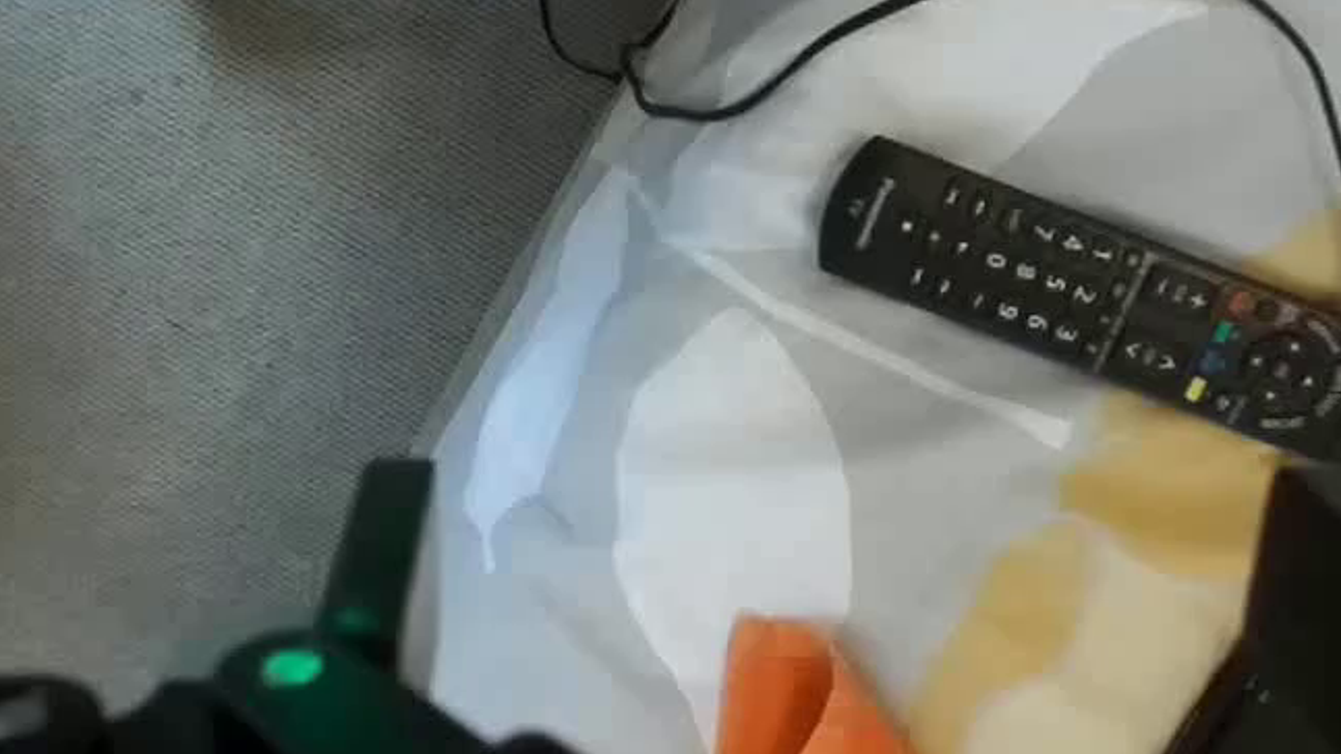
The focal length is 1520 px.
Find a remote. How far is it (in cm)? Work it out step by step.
Pixel: (1138, 313)
Edges: (1105, 377), (1157, 243)
Span in the image = √((1157 - 1105)² + (377 - 243)²) = 144 px
Actual span ≈ 4.8 cm
Depth = focal length · actual span / span in the image = 1520 · 4.8 / 144 = 50.7 cm
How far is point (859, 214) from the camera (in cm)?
53.0
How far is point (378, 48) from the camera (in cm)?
131.7
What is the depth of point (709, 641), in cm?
58.0
